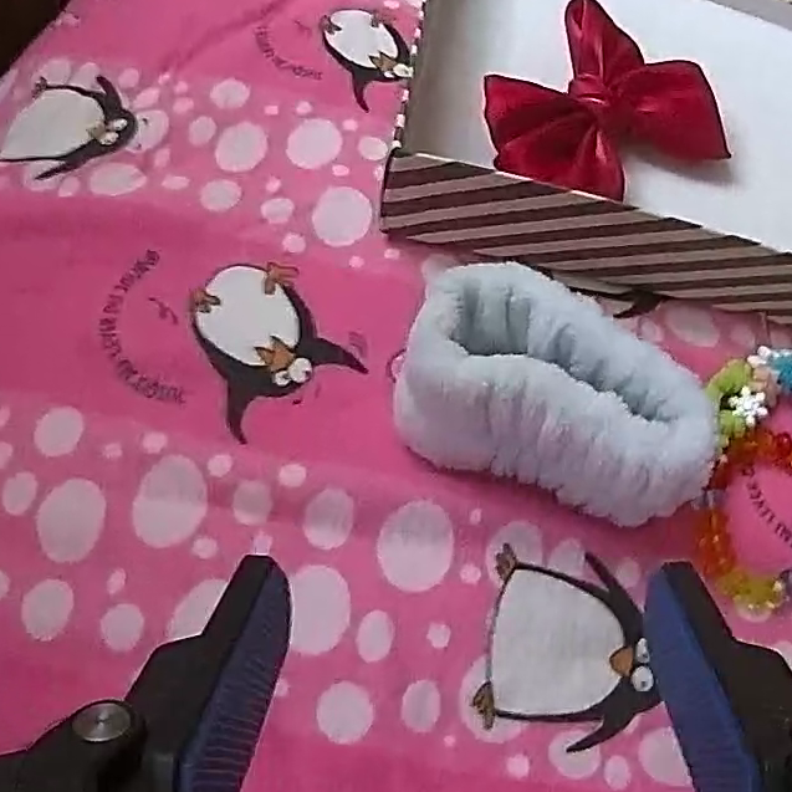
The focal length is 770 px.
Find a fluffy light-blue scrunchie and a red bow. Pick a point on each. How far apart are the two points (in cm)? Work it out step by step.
Fluffy light-blue scrunchie: pixel (519, 382), depth ≈ 16.9 cm
Red bow: pixel (546, 134), depth ≈ 24.9 cm
Difference in the image plane ≈ 8.7 cm
Depth difference = 24.9 - 16.9 = 8.0 cm
Distance = √(difference in the image plane² + depth difference²) = √(8.7² + 8.0²) = 11.8 cm
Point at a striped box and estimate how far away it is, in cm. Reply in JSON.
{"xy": [594, 241], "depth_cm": 22.6}
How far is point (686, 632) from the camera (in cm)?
10.0
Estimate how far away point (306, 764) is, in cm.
15.7
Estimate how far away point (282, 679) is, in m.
0.166
